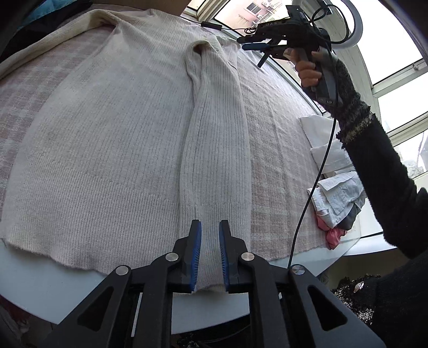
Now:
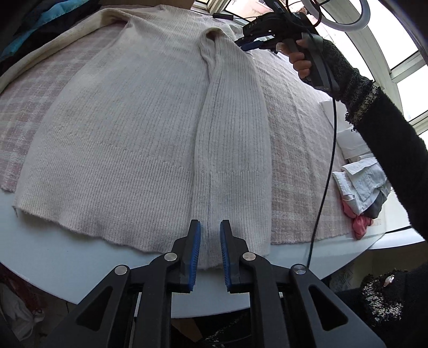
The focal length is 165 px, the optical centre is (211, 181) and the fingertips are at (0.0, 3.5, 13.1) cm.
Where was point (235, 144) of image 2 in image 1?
[219, 176]
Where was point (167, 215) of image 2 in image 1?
[156, 247]
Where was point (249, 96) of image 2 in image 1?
[232, 122]
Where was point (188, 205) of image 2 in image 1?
[175, 237]
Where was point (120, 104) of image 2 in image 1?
[103, 128]
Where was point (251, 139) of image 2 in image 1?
[234, 171]
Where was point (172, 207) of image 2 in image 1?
[159, 239]
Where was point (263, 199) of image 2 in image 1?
[243, 229]
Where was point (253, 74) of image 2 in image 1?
[237, 95]
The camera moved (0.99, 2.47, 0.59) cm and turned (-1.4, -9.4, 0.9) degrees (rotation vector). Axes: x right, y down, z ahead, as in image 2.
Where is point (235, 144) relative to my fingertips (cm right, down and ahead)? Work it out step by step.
Match in image 1: (219, 176)
Lens distortion: small
Corrected for the turn = (219, 176) rotated by (1.4, 9.4, -0.9) degrees = (247, 171)
Parallax in y = 171 - 144 = 27 px
Pixels from centre = 171 - 181 = -10 px
Depth = (focal length * move down - pixels from centre * move ahead) / parallax = (165 * 2.47 - (-10) * 0.59) / 27 = (407.55 - (-5.9)) / 27 = 413.45 / 27 = 15.3 cm
Right of the camera = (x - centre x) * depth / focal length = (235 - 211) * 15.3 / 165 = 2.2 cm
Down from the camera = (y - centre y) * depth / focal length = (144 - 181) * 15.3 / 165 = -3.4 cm
From the fingertips = (right, down, depth) - fingertips = (2.2, -3.4, 15.3) - (0.0, 3.5, 13.1) = (2.2, -6.9, 2.2) cm
Between the fingers? no
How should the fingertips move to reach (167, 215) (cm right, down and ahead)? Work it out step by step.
Match in image 1: (156, 247)
Lens distortion: too large to triangulate
Depth ≈ 12.2 cm
Right of the camera ≈ -3.4 cm
Down from the camera ≈ 2.7 cm
From the fingertips = (right, down, depth) - fingertips = (-3.4, 2.7, 12.2) - (0.0, 3.5, 13.1) = (-3.4, -0.8, -0.9) cm
Between the fingers? maybe
